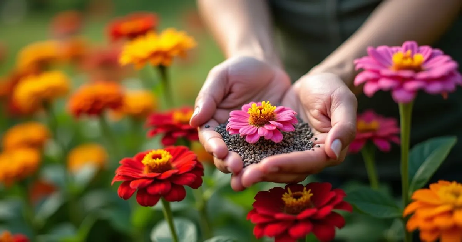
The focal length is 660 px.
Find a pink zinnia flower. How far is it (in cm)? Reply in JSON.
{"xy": [261, 121], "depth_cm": 57.4}
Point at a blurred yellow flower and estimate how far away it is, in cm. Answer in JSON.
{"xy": [156, 48], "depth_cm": 71.6}
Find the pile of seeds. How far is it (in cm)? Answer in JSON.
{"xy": [268, 145], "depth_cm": 58.1}
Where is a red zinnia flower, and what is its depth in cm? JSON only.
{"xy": [159, 174], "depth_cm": 54.6}
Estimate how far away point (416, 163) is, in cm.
61.2
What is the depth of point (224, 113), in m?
0.63
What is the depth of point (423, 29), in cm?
63.7
